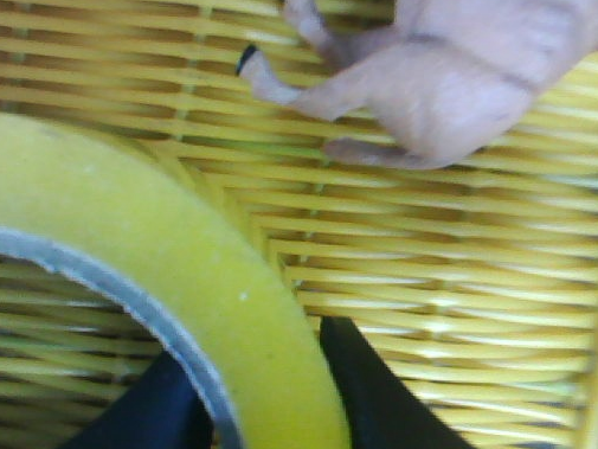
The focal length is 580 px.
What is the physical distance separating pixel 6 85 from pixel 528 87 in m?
0.11

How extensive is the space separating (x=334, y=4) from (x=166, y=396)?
0.286 feet

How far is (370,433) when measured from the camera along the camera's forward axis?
0.08 metres

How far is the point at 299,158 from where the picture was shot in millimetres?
132

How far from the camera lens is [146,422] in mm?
86

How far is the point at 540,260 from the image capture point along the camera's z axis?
14.0 centimetres

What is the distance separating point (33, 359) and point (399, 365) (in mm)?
86

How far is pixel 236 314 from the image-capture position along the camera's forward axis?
0.08 meters

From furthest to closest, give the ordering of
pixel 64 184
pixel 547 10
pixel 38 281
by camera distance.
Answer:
pixel 38 281, pixel 547 10, pixel 64 184

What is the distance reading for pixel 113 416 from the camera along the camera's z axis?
0.08 metres

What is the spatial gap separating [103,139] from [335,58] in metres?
0.06

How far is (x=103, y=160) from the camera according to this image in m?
0.08

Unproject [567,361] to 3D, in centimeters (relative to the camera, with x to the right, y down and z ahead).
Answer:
(6.4, 3.3, 14.5)

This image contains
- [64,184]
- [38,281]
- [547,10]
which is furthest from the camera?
[38,281]

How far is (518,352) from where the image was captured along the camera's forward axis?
5.62 inches

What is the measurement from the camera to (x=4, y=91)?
0.12m

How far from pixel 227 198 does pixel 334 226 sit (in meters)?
0.03

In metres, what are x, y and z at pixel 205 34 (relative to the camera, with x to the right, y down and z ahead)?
(-0.020, -0.041, 0.126)

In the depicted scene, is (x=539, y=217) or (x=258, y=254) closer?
(x=258, y=254)

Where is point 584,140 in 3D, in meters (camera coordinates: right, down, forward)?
(0.065, -0.019, 0.138)

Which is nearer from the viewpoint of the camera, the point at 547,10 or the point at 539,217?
the point at 547,10
